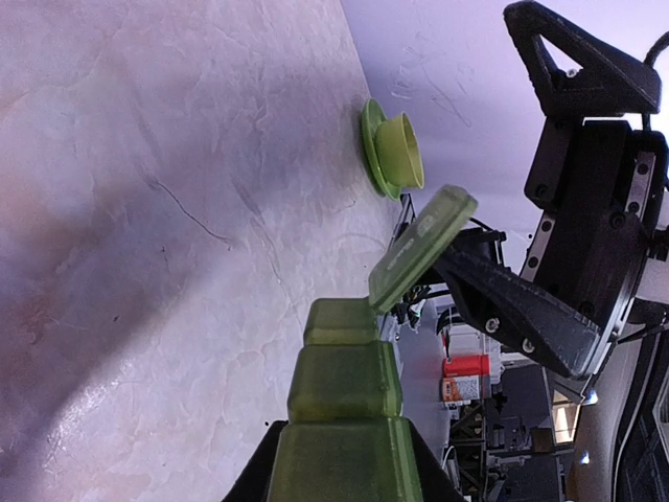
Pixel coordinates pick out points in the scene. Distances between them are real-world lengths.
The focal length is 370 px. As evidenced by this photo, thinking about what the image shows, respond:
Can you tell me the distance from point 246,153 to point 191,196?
0.062 meters

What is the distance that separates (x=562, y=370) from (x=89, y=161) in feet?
0.645

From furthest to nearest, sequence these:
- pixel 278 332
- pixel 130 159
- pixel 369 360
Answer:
pixel 278 332 → pixel 130 159 → pixel 369 360

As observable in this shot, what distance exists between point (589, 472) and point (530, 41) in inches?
212.58

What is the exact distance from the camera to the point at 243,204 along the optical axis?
0.212 meters

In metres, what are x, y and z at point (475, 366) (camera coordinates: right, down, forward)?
(0.309, 0.255, 0.755)

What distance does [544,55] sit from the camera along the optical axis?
12.6 cm

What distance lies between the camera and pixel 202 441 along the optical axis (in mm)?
149

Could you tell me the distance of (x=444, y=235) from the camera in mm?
100

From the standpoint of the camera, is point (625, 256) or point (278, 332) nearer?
point (625, 256)

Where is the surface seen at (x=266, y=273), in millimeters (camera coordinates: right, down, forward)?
(-43, 14, 224)

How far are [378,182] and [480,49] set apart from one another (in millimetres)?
340

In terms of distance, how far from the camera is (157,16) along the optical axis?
15.3 cm

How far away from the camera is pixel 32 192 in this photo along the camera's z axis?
0.311 feet

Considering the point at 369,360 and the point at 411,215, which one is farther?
the point at 411,215

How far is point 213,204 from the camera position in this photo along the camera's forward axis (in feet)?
0.616

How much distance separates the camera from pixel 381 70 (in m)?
0.614

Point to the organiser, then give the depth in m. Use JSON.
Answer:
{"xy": [345, 382], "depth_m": 0.075}
